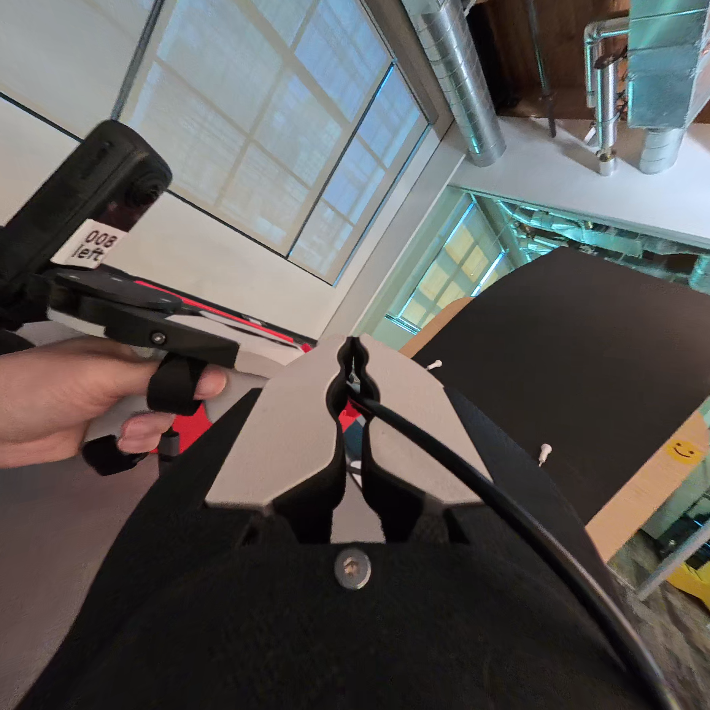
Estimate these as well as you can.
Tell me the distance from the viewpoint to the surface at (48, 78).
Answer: 1.788 metres
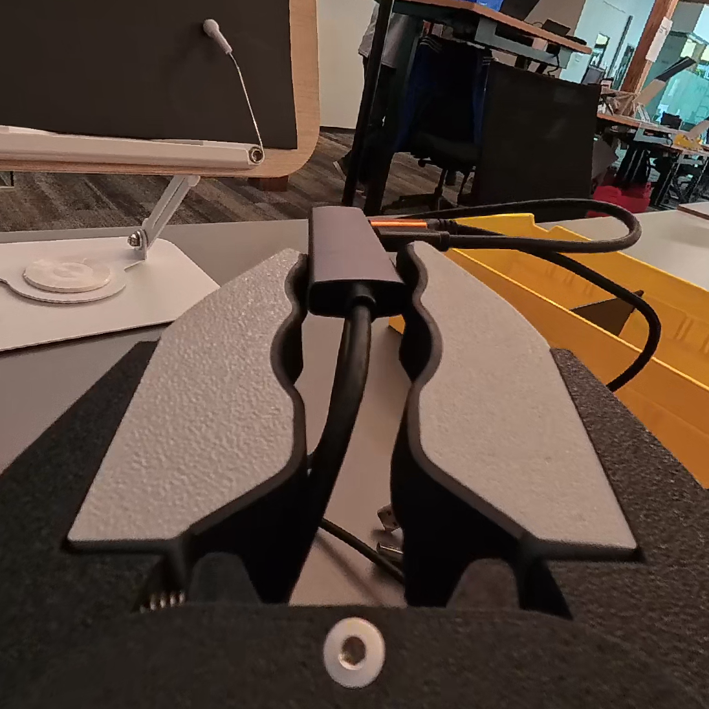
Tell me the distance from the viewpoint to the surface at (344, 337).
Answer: 0.108 metres
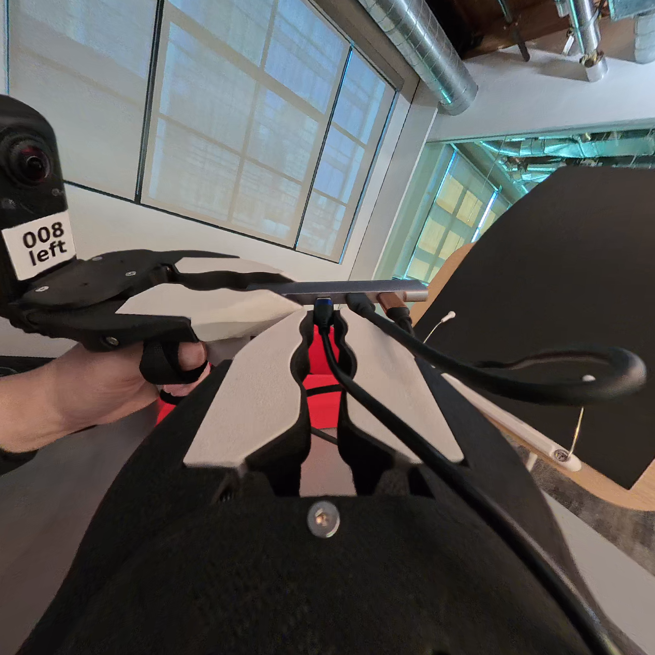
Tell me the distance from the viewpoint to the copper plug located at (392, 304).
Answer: 0.143 metres
